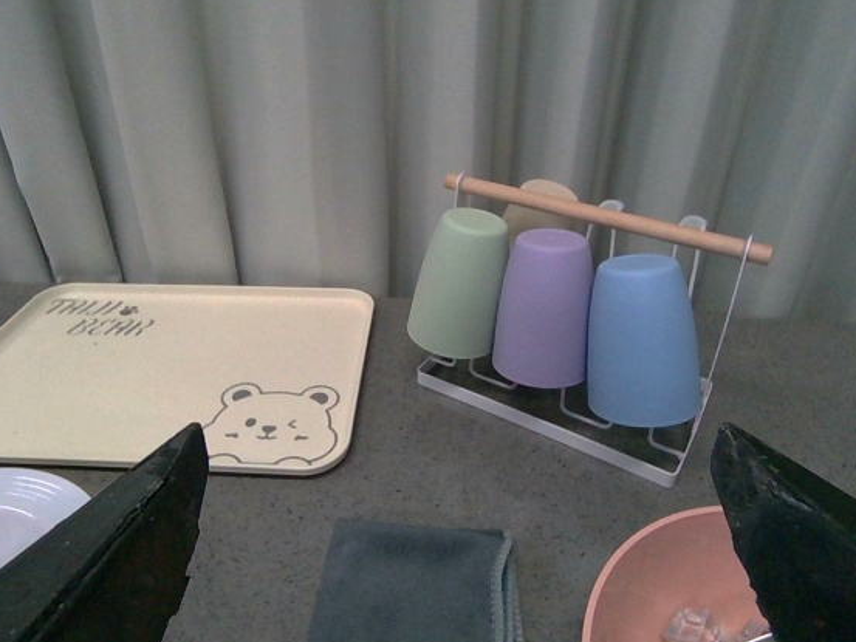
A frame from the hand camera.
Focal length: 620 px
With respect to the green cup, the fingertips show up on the left side of the frame.
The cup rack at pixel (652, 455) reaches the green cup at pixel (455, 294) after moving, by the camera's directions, 14.9 centimeters left, 12.3 centimeters up and 1.3 centimeters forward.
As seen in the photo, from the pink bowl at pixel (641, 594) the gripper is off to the left.
